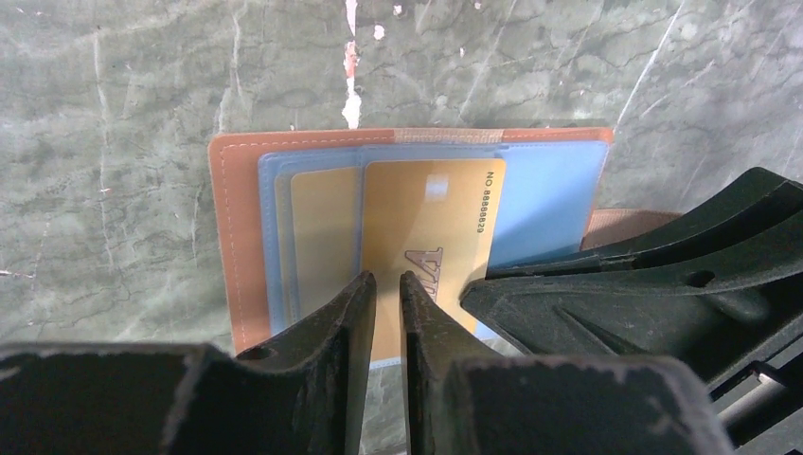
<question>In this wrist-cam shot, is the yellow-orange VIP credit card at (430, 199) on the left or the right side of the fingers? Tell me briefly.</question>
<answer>right</answer>
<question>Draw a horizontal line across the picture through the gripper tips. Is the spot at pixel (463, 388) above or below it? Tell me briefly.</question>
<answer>The spot at pixel (463, 388) appears below the gripper tips in the picture.</answer>
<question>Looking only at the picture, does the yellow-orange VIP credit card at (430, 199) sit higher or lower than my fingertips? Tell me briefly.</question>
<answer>The yellow-orange VIP credit card at (430, 199) is higher in the picture.</answer>
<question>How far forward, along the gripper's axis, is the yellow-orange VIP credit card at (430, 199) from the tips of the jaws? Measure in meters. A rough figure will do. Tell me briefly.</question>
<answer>Estimated 0.02m.</answer>
